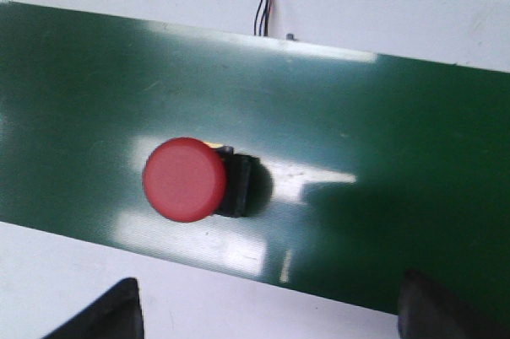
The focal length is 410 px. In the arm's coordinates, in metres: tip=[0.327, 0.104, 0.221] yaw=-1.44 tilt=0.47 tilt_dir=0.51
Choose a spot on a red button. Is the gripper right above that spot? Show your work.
Red button: pixel (184, 172)
Where the gripper would land: (318, 262)
Gap right in the picture ≈ -0.051 m
Gap up in the picture ≈ 0.047 m
Picture right, in the arm's axes = (cos(yaw), sin(yaw)) = (cos(-1.44), sin(-1.44)) = (0.130, -0.991)
Picture up, in the arm's axes = (-sin(yaw), cos(yaw)) = (0.991, 0.130)
Move = gap right * picture right + gap up * picture up = -0.051 * (0.130, -0.991) + 0.047 * (0.991, 0.130) = (0.040, 0.057) m
Target = tip + move = (0.327, 0.104) + (0.040, 0.057) = (0.367, 0.161) m
Length of the move = sqrt(0.040^2 + 0.057^2) = 0.070 m
Lined up (within 0.02 m)? 0.070 >= 0.02, so no
